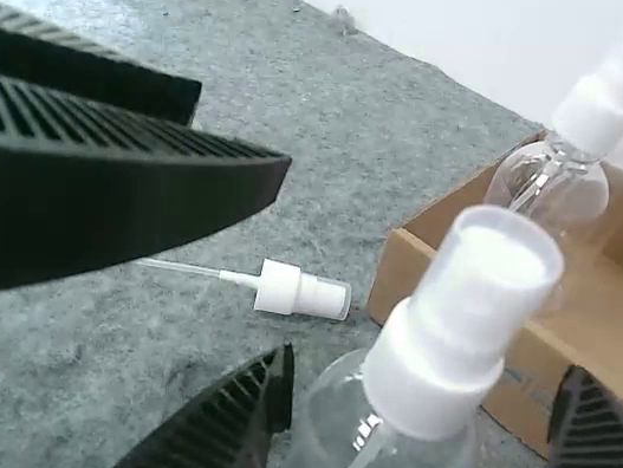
Q: Is the spot at <538, 394> less than 320 millimetres out from the lens?
A: Yes.
Q: Who's closer to the camera, the spot at <188, 106> or the spot at <109, 18>?
A: The spot at <188, 106>.
Q: What's the camera's distance to the spot at <13, 20> (millimetres)?
A: Approx. 106 millimetres.
Q: Give me the range from the camera to the spot at <338, 244>. Measure in millimetres.
A: Approx. 291 millimetres.
Q: What distance separates the spot at <13, 20> from the spot at <109, 18> (millimetres)?
A: Approx. 410 millimetres.
Q: Estimate the real-world distance between the spot at <24, 248> and the spot at <394, 132>. Measure in millimetres.
A: Approx. 349 millimetres.
